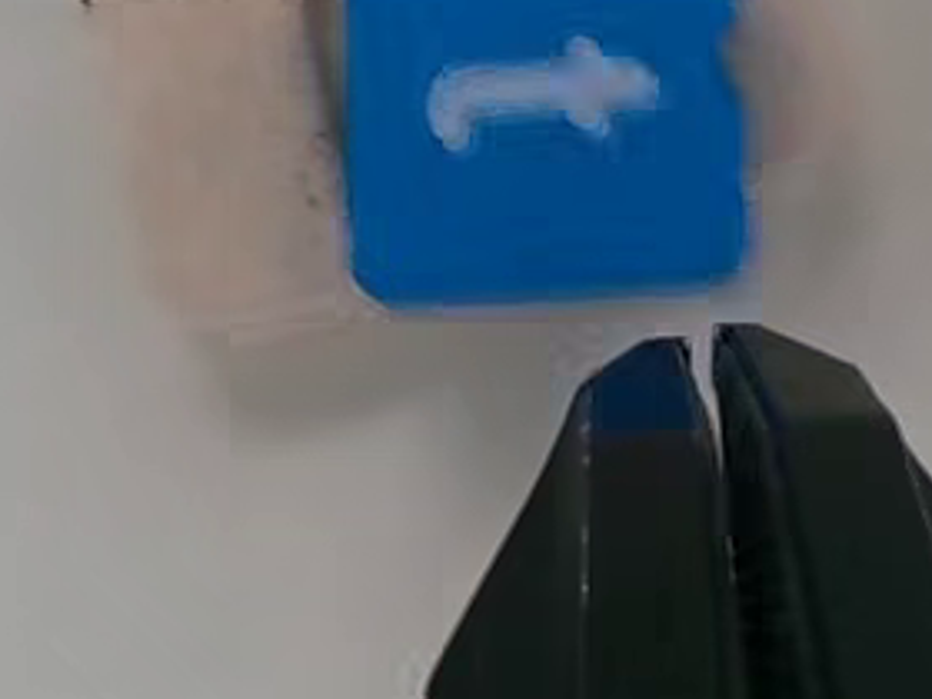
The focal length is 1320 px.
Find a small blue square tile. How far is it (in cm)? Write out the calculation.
Location: (540, 94)
Edges: (347, 117), (732, 91)
Apparent span = √((732 - 347)² + (117 - 91)²) = 386 px
True span ≈ 3.1 cm
Depth = focal length × true span / apparent span = 1320 × 3.1 / 386 = 10.6 cm
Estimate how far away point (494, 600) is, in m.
0.069
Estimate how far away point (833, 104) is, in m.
0.123
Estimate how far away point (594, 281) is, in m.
0.103
